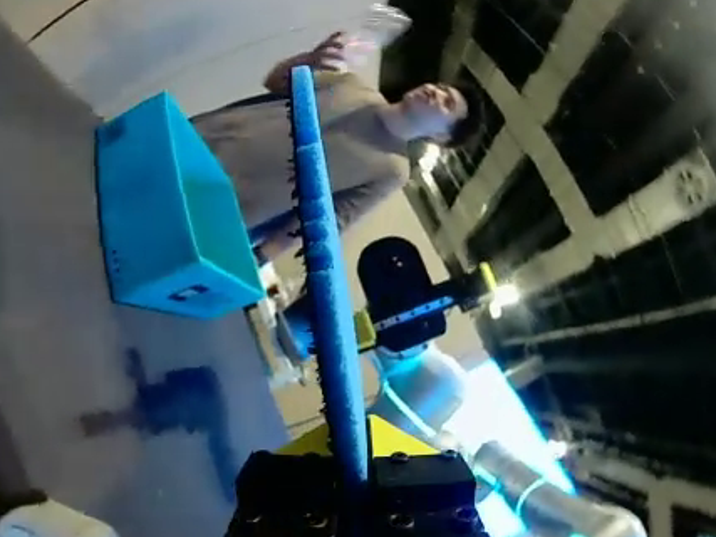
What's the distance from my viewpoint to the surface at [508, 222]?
The depth is 4.98 m.

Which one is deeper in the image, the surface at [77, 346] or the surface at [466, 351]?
The surface at [466, 351] is the farther one.

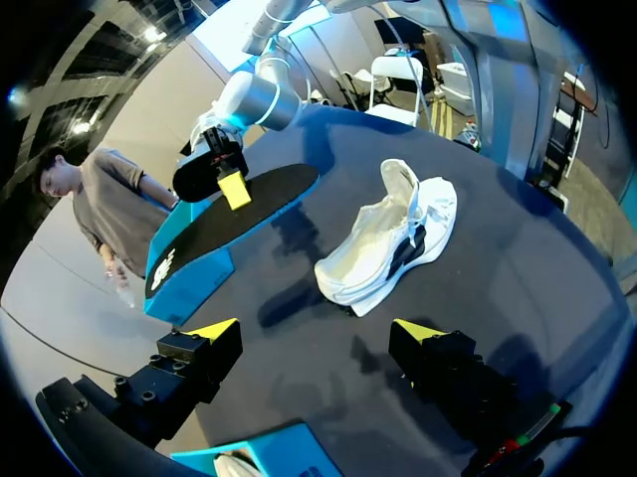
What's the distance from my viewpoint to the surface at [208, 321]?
The depth is 0.49 m.

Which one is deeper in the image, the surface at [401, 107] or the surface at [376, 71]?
The surface at [401, 107] is the farther one.

